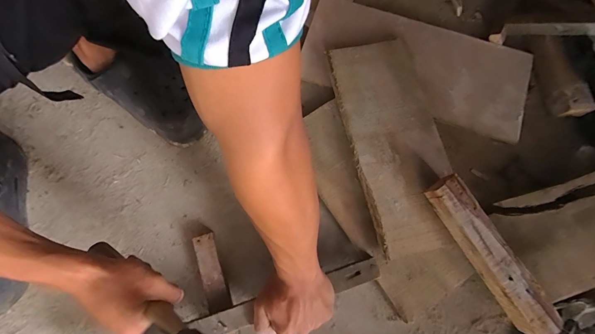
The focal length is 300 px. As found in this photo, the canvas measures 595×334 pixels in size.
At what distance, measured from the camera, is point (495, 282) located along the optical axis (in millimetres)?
420

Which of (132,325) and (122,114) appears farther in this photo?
(122,114)

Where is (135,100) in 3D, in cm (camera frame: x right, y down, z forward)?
(-24.5, -10.0, 46.1)

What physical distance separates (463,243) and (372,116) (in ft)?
0.77

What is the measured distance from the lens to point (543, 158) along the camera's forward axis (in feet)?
1.65

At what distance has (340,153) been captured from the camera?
1.651 feet

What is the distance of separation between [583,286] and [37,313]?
807 millimetres

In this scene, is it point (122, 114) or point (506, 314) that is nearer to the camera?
point (506, 314)

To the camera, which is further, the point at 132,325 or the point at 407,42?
the point at 407,42

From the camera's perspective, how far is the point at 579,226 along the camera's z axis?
44.5cm

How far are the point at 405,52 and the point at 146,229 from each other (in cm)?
52.9

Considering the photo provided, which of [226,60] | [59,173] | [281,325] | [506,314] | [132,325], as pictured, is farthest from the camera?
[59,173]

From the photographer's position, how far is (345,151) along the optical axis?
0.50 m

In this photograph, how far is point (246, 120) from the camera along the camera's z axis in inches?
7.42

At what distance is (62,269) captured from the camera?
0.963ft

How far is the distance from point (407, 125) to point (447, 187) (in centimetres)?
12.7

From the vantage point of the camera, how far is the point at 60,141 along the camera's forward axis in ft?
1.71

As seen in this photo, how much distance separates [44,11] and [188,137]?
22.0cm

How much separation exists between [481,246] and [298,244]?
0.908 ft

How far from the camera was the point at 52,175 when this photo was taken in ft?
1.68

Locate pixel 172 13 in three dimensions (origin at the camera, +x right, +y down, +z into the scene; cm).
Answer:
(-5.3, -6.5, 12.9)

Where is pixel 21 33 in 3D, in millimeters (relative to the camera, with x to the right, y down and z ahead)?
(-285, -138, 315)

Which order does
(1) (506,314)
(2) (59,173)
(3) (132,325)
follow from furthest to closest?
(2) (59,173) → (1) (506,314) → (3) (132,325)
